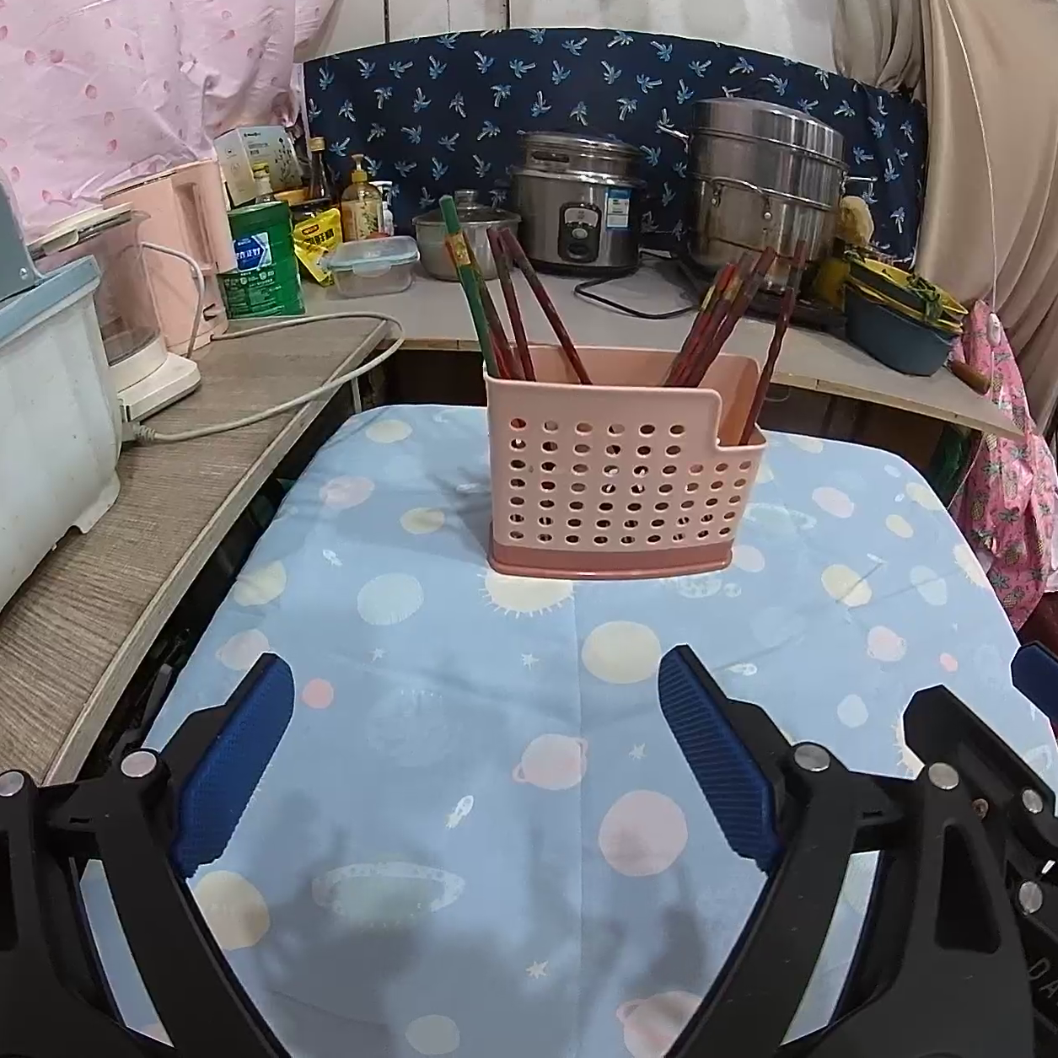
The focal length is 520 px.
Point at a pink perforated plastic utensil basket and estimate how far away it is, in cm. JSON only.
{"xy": [618, 477], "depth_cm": 30.9}
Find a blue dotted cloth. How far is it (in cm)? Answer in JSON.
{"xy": [477, 854], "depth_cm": 21.8}
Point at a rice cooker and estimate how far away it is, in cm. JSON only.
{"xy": [576, 188], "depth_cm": 72.9}
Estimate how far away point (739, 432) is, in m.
0.33
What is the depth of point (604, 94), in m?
0.80
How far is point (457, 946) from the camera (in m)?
0.18
